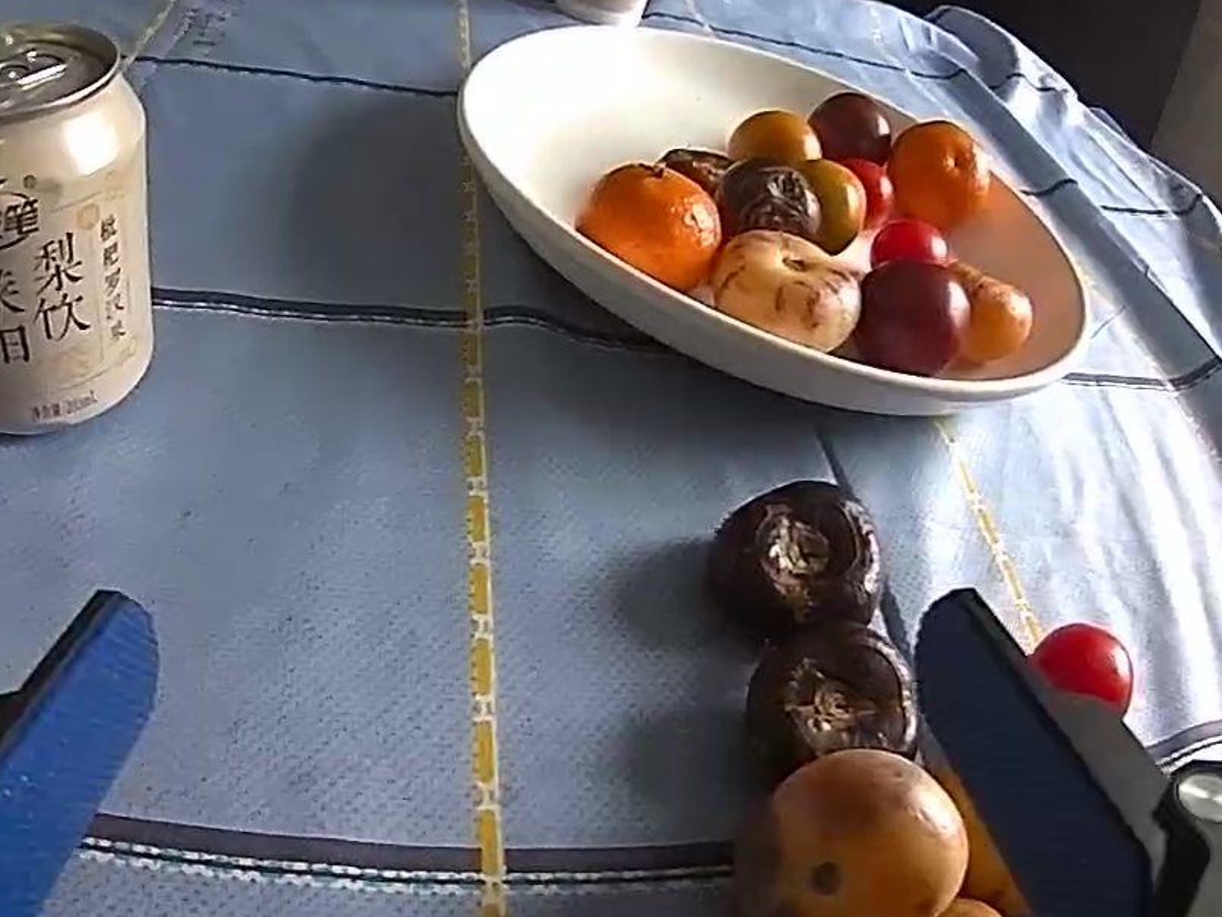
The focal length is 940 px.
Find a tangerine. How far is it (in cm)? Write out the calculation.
Location: (643, 215)
Opposite edges: (593, 188), (718, 250)
Apparent size = √((718 − 593)² + (250 − 188)²) = 140 px
Actual size ≈ 4.3 cm
Distance = focal length × actual size / apparent size = 940 × 4.3 / 140 = 28.9 cm
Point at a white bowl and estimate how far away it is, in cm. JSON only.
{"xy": [567, 105], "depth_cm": 38.7}
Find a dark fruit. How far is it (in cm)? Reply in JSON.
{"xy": [795, 558], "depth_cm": 21.3}
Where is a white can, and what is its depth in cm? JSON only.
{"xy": [11, 152], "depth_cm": 16.9}
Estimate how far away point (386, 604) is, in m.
0.20
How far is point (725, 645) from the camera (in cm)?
21.1
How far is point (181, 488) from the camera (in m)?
0.22
